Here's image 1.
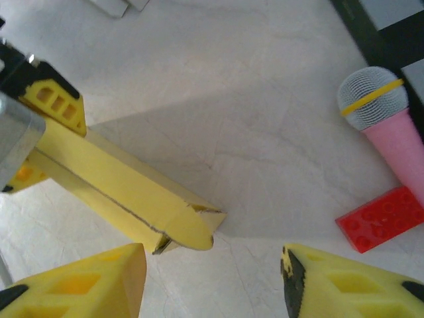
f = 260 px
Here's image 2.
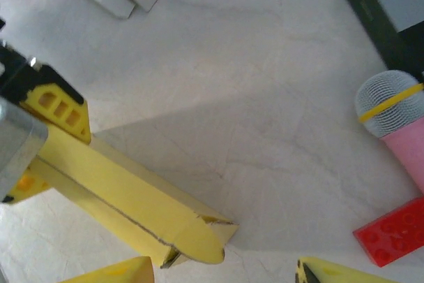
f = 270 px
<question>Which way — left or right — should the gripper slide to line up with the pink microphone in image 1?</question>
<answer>Right.</answer>
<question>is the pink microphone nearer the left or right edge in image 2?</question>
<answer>Right.</answer>
